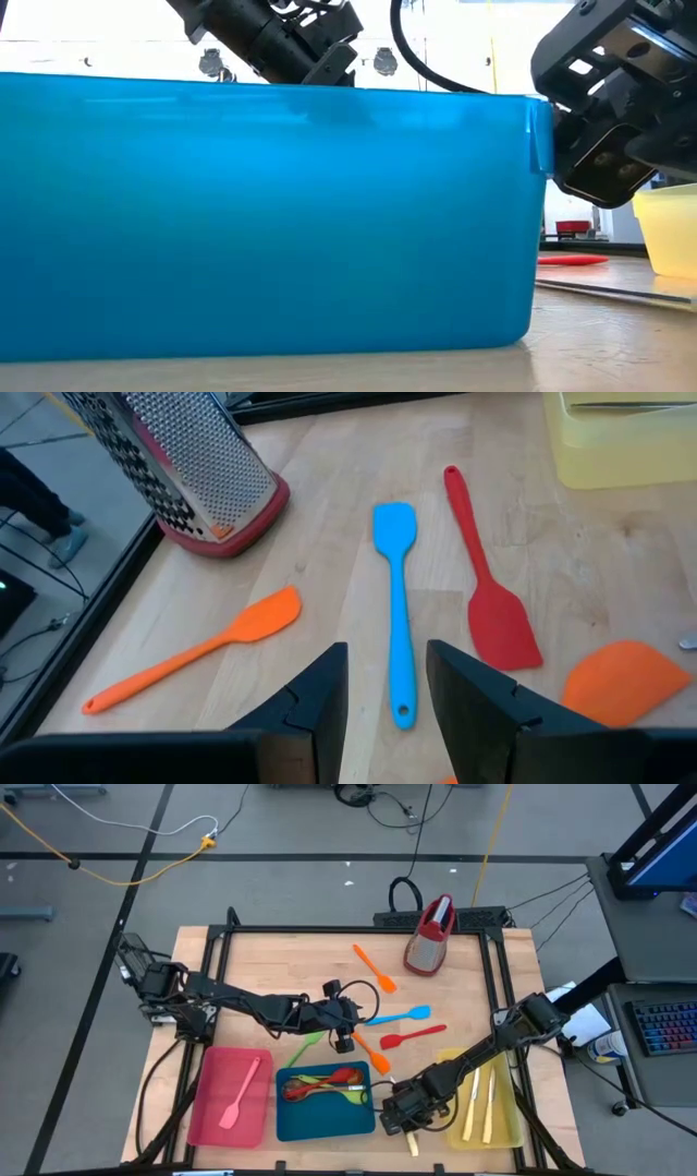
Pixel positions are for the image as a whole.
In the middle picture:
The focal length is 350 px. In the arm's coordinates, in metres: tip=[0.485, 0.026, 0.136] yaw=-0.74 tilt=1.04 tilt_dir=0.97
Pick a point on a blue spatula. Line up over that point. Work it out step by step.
Blue spatula: pixel (396, 610)
Spot straight below the gripper: (424, 759)
Offset right in the picture: about -0.007 m
Offset up in the picture: about 0.105 m
Picture right, in the arm's axes = (cos(yaw), sin(yaw)) = (cos(-0.74), sin(-0.74)) = (0.738, -0.674)
Picture up, in the arm's axes = (-sin(yaw), cos(yaw)) = (0.674, 0.738)
Move = offset right * picture right + offset up * picture up = -0.007 * (0.738, -0.674) + 0.105 * (0.674, 0.738) = (0.066, 0.082) m
Target = tip + move = (0.485, 0.026) + (0.066, 0.082) = (0.551, 0.108) m
Length of the move = sqrt(0.066^2 + 0.082^2) = 0.105 m
Lined up already (within 0.02 m)? 0.105 >= 0.02, so no
